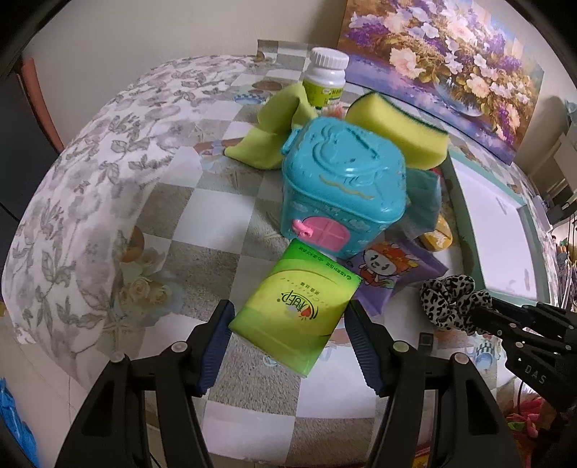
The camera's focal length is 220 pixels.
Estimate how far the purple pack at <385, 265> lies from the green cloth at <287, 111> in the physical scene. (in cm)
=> ~17.6 cm
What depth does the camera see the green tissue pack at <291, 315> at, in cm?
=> ~10.5 cm
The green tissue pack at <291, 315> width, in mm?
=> ~44 mm
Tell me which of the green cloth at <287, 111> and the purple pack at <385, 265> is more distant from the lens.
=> The green cloth
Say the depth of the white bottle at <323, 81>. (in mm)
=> ~226 mm
